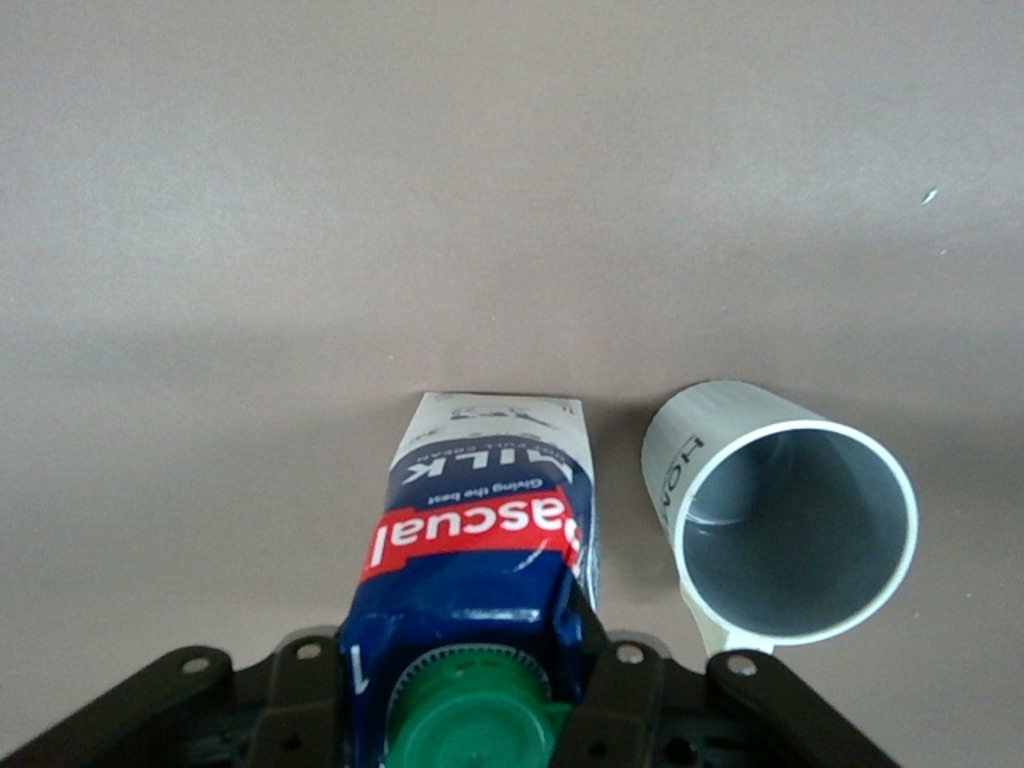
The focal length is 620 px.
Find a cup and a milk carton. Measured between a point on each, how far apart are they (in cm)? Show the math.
Cup: pixel (778, 519), depth ~ 28.1 cm
Milk carton: pixel (480, 528), depth ~ 13.6 cm
Gap in the image plane ~ 13.0 cm
Depth gap = 28.1 - 13.6 = 14.5 cm
Distance = sqrt(gap in the image plane**2 + depth gap**2) = sqrt(13.0**2 + 14.5**2) = 19.5 cm
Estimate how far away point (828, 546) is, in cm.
24.1
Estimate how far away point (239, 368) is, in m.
0.304
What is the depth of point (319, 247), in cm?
29.1
